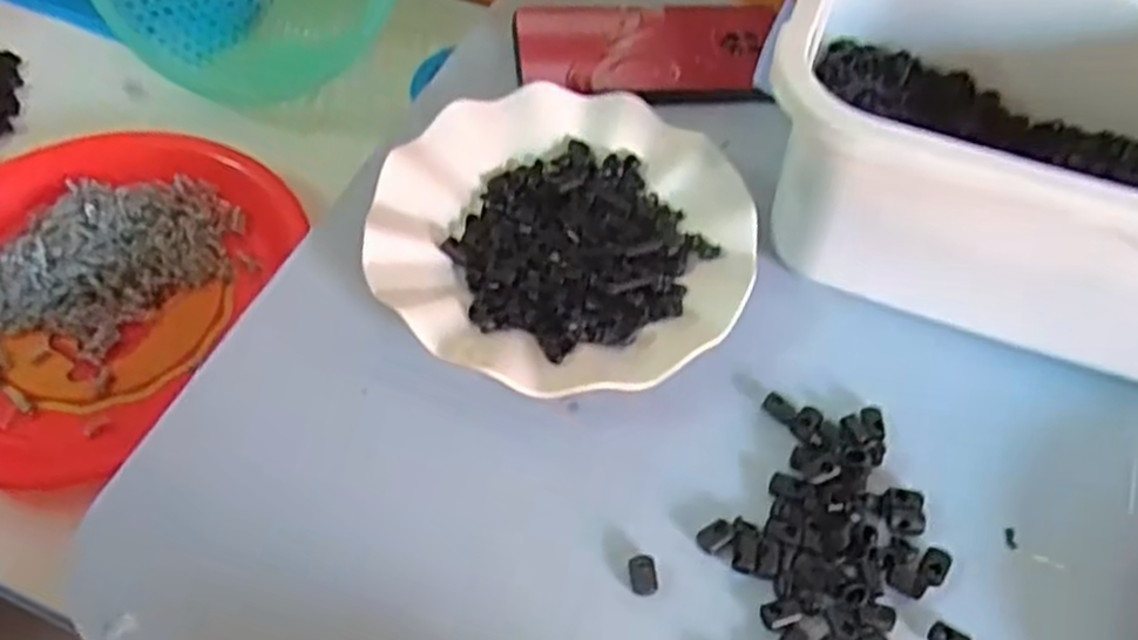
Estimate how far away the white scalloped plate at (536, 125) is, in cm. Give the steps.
Opposite edges: (362, 240), (756, 240)
True span ≈ 19.7 cm
Span in the image = 756 − 362 = 394 px
Focal length ≈ 910 px
Distance from the camera = focal length × true span ÷ span in the image = 910 × 19.7 ÷ 394 = 45.5 cm
